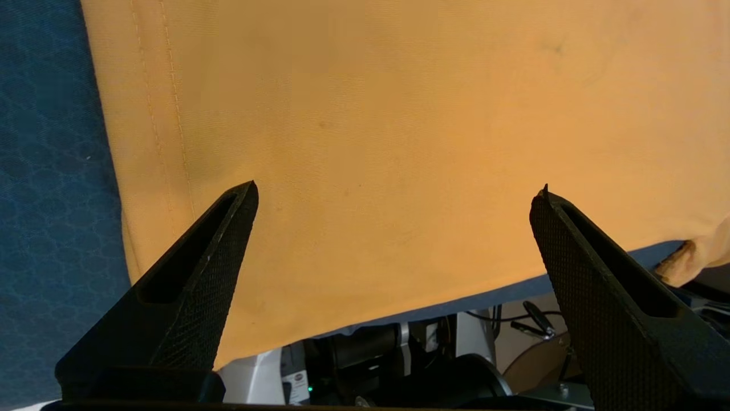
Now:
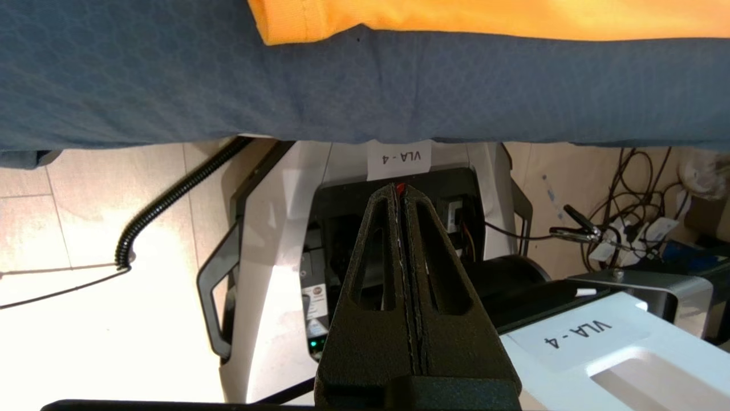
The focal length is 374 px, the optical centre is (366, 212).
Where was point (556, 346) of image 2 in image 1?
out of view
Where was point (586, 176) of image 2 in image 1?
hidden
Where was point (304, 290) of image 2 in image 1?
[285, 378]
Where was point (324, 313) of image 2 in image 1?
[306, 397]
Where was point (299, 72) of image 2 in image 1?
hidden
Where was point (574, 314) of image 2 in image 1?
out of view
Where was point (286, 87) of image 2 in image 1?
hidden
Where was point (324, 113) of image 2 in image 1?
hidden
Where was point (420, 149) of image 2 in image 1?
hidden
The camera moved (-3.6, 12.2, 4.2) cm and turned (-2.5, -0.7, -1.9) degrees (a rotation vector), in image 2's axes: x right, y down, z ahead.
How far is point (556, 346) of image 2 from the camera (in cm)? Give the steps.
In image 1: out of view, so can't triangulate
Estimated depth: about 28.5 cm
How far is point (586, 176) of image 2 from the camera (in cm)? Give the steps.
In image 1: hidden, so can't triangulate
Estimated depth: about 104.3 cm
